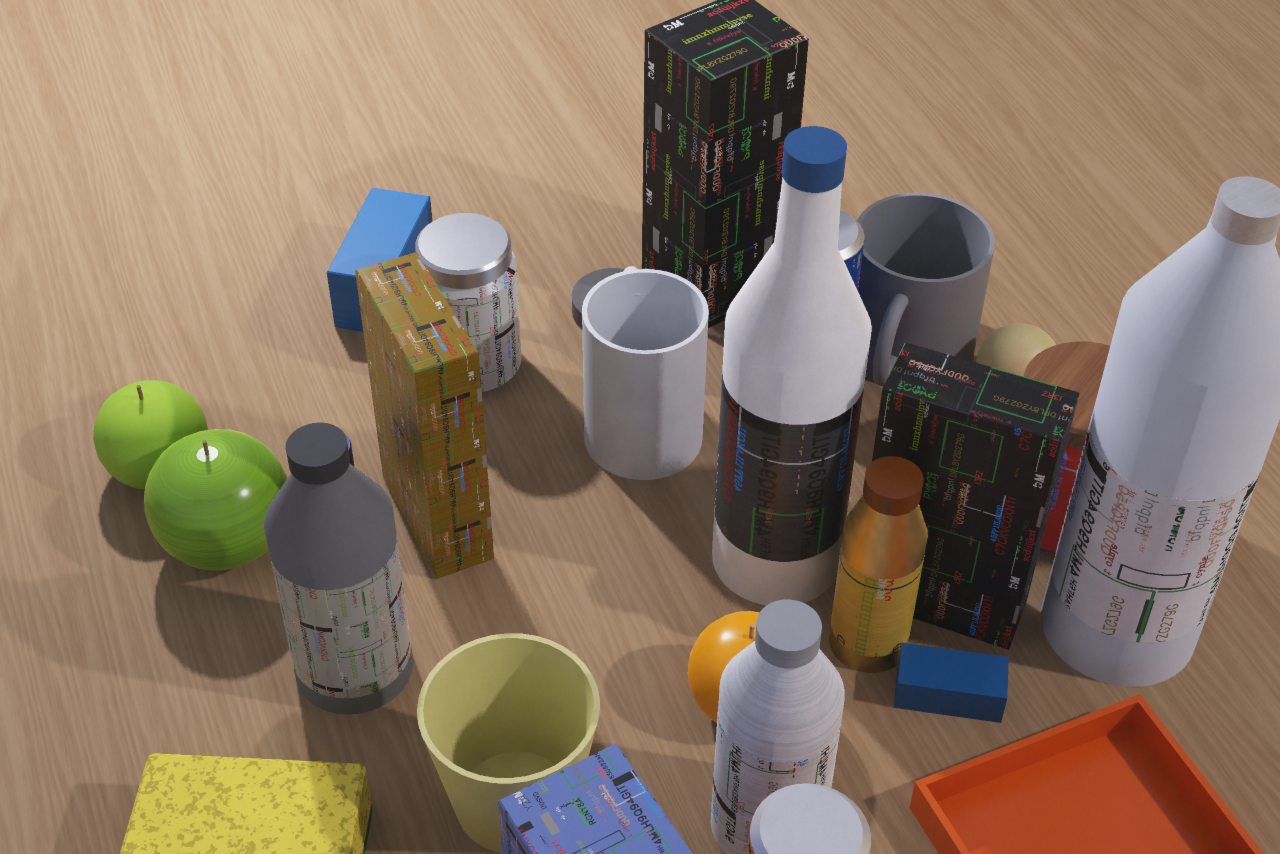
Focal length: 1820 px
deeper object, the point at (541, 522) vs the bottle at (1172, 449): The point at (541, 522)
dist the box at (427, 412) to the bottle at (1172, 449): 0.382 meters
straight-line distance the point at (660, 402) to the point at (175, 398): 0.290 meters
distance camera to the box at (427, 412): 0.969 meters
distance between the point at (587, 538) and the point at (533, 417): 0.108 meters
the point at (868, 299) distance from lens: 1.146 meters
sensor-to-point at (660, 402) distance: 1.076 meters
